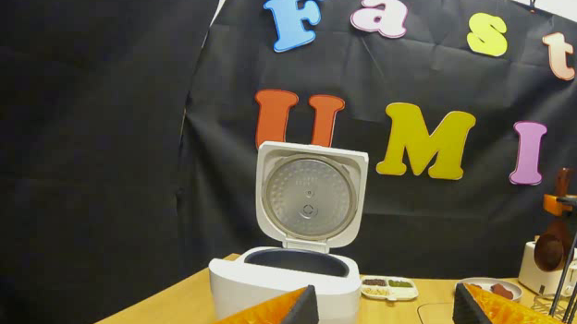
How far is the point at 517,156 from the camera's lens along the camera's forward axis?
2.898ft

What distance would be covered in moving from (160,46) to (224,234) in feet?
2.665

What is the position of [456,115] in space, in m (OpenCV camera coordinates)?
(0.605, -0.200, 0.944)

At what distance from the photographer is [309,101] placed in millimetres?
1069

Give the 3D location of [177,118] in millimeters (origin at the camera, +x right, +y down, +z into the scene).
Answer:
(-441, -178, 1072)

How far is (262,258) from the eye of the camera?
58.0cm

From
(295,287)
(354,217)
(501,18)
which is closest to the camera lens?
(295,287)

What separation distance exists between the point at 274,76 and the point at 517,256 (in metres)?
1.283

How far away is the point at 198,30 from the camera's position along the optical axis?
1056 mm

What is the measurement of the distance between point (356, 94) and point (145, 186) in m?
0.854

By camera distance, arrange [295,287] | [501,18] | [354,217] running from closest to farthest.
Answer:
[295,287] → [354,217] → [501,18]

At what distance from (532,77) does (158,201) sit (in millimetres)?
1552

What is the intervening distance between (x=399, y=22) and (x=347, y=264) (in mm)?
1025

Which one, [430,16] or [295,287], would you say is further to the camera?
[430,16]

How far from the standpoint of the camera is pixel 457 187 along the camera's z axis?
3.118 ft

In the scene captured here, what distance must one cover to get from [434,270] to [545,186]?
610 mm

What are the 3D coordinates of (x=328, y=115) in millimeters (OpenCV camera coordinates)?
(141, -189, 1053)

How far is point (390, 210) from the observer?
100.8 cm

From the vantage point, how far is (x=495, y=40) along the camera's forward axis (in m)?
0.890

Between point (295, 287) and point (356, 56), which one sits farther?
point (356, 56)

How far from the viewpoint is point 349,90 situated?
1040 mm

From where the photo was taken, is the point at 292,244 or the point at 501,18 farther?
the point at 501,18

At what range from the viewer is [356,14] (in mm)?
1041
